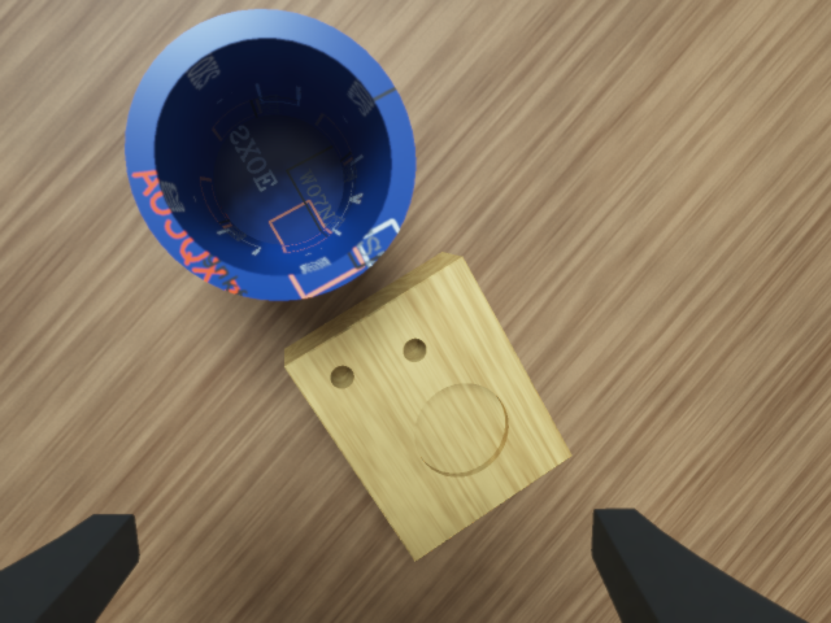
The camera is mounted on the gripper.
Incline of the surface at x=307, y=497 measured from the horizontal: 0°
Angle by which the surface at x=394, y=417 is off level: 0°
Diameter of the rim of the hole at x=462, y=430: 1 in
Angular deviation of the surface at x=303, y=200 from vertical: 90°
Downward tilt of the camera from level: 75°
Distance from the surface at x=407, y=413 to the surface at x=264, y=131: 4 in
